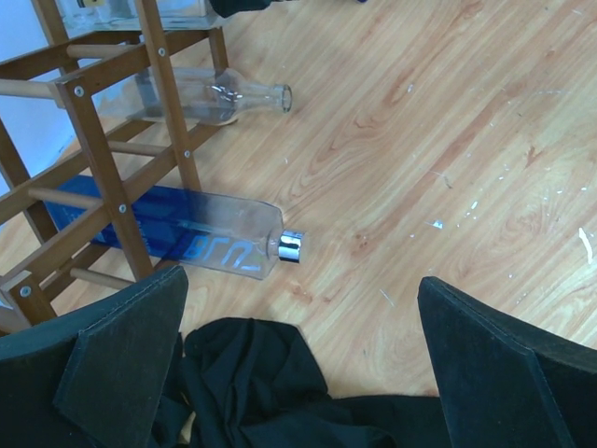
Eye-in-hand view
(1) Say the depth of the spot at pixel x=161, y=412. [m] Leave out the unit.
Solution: 0.456
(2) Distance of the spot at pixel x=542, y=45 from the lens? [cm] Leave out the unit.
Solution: 42.0
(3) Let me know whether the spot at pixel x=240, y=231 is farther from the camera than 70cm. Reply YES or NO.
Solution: NO
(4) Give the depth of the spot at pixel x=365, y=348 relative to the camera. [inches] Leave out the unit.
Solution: 16.8
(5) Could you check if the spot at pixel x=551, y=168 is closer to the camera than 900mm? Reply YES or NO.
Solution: YES
